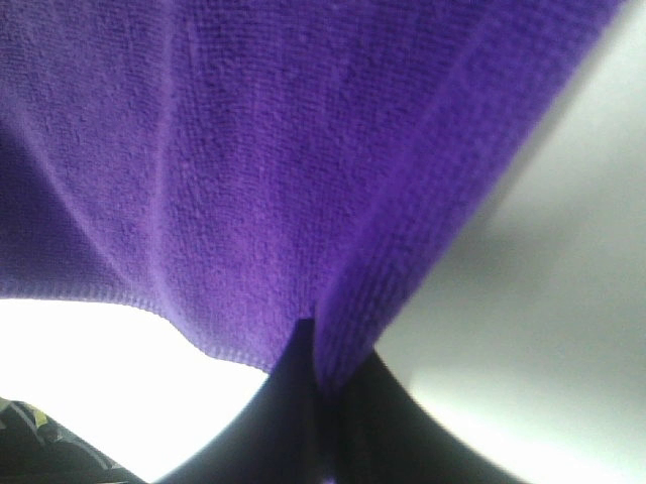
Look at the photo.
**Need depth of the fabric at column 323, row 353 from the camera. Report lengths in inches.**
3.9 inches

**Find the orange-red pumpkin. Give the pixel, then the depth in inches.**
No orange-red pumpkin in view, so I can't say.

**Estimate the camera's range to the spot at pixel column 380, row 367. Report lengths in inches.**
3.6 inches

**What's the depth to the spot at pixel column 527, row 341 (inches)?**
4.2 inches

